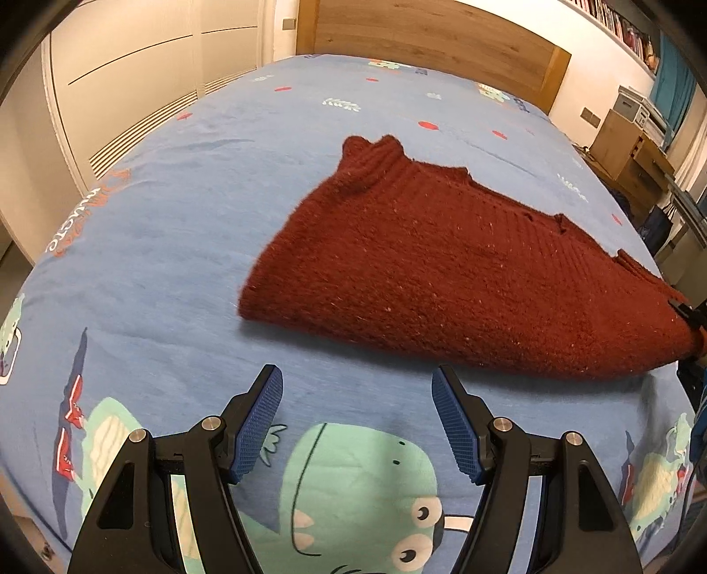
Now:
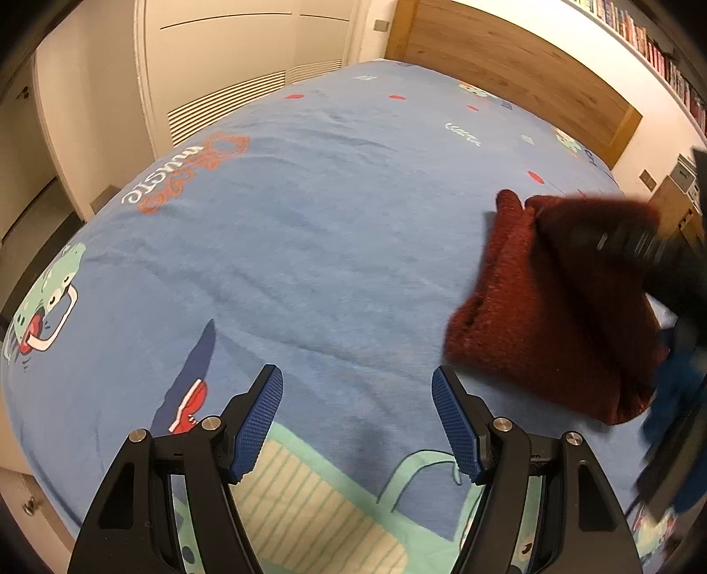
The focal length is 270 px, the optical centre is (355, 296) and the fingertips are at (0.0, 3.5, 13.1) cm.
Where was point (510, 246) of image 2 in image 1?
[334, 195]
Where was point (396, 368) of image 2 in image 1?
[192, 341]
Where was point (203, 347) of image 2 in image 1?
[81, 349]
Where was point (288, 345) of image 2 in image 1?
[123, 336]
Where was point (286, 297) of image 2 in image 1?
[126, 297]
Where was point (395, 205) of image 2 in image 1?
[232, 191]
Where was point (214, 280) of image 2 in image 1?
[88, 296]
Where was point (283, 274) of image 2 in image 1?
[126, 279]
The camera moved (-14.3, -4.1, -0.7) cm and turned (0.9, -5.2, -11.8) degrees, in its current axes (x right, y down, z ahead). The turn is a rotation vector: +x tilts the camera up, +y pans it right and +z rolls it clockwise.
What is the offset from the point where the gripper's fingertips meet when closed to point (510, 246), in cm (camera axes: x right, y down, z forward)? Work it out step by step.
Match in image 1: (334, 195)
Lens distortion: too large to triangulate
Depth ≈ 22.5 cm
Right of the camera ≈ 14.8 cm
Down from the camera ≈ -4.8 cm
Offset = (right, down, depth) - fingertips = (14.8, -4.8, 22.5) - (0.0, 3.5, 13.1) = (14.8, -8.3, 9.4) cm
Would closing now pinch that exact spot? no
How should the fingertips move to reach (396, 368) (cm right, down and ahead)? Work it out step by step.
Match in image 1: (192, 341)
Lens distortion: too large to triangulate
Depth ≈ 19.5 cm
Right of the camera ≈ 3.0 cm
Down from the camera ≈ 5.4 cm
Offset = (right, down, depth) - fingertips = (3.0, 5.4, 19.5) - (0.0, 3.5, 13.1) = (3.0, 1.9, 6.4) cm
Would closing now pinch that exact spot? no
